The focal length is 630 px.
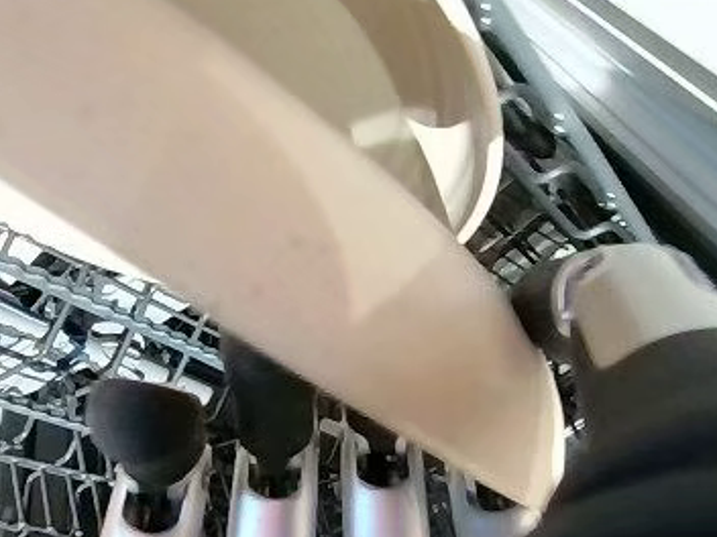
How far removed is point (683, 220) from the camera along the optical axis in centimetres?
23.1

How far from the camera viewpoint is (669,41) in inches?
10.10

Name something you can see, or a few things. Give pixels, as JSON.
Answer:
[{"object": "plate", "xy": [194, 100]}]

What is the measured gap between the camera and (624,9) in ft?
0.910

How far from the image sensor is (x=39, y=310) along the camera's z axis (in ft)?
0.987

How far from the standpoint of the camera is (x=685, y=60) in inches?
9.81

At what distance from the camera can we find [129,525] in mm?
90

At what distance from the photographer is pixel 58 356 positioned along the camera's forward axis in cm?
31.5
